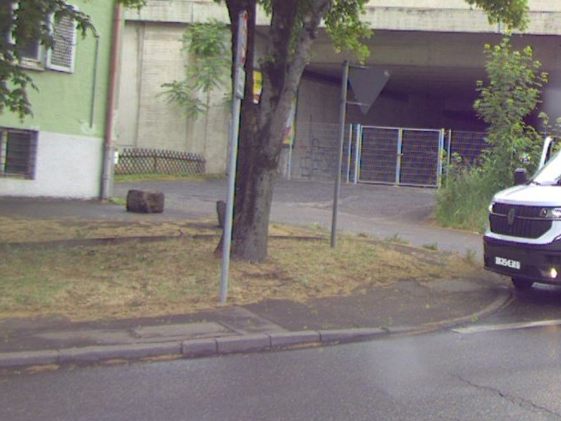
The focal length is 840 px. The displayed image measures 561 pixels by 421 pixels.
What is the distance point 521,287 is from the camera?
11.3m

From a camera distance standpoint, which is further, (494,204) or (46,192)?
(46,192)

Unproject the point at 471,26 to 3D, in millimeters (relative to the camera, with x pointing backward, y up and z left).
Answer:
(-29721, 6401, -6940)

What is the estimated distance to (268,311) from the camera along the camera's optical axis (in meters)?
9.05

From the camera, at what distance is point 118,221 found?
551 inches

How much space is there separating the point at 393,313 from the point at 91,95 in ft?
37.7

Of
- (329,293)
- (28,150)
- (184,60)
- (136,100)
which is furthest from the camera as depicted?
(136,100)

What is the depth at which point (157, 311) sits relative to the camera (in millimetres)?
9068

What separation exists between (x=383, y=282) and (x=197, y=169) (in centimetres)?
2089

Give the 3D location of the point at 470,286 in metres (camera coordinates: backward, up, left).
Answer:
(-11.04, -0.98, -2.54)

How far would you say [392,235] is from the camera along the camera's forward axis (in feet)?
49.6

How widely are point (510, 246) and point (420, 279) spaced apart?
1.36 m

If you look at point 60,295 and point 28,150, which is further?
point 28,150

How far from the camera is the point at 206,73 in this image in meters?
31.1

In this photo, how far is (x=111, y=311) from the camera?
8934mm

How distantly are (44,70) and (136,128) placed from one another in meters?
15.8

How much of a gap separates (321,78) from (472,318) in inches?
1170

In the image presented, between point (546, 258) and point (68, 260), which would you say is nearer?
point (546, 258)

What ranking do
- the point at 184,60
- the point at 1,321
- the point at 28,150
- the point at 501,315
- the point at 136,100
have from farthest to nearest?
the point at 136,100, the point at 184,60, the point at 28,150, the point at 501,315, the point at 1,321

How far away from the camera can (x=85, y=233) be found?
12270 millimetres

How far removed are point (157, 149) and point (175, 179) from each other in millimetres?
6372

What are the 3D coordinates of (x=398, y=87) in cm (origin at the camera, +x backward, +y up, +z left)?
(-4368, 619, -626)

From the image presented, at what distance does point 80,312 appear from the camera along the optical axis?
29.2ft
